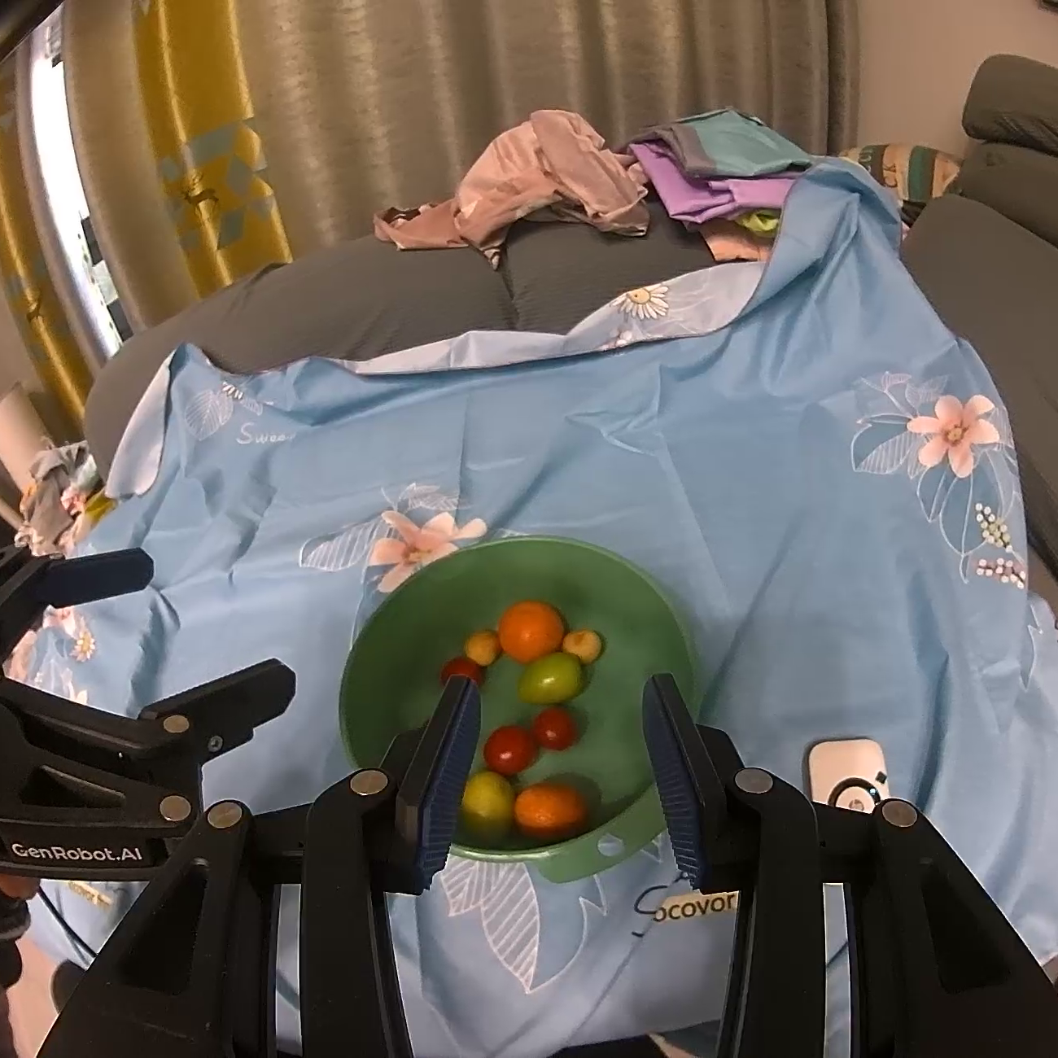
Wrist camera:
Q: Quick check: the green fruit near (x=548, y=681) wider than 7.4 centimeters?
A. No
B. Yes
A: A. No
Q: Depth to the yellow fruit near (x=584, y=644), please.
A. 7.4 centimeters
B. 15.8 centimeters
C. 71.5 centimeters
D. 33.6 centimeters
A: D. 33.6 centimeters
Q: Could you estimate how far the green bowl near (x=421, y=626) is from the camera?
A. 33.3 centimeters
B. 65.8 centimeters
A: A. 33.3 centimeters
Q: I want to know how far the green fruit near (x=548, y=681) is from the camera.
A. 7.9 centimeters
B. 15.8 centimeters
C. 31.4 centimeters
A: C. 31.4 centimeters
